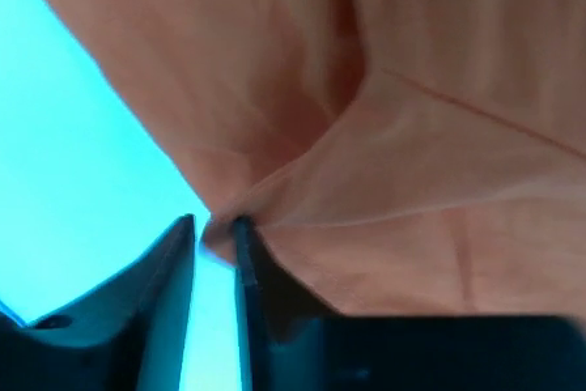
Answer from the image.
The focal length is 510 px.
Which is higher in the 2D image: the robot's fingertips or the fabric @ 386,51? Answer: In the 2D image, the fabric @ 386,51 appears higher than the robot's fingertips.
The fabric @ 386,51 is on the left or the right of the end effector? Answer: I'm going with right.
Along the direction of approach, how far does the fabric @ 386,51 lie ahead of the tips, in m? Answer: Around 0.021 m to go.
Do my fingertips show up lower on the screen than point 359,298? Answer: No.
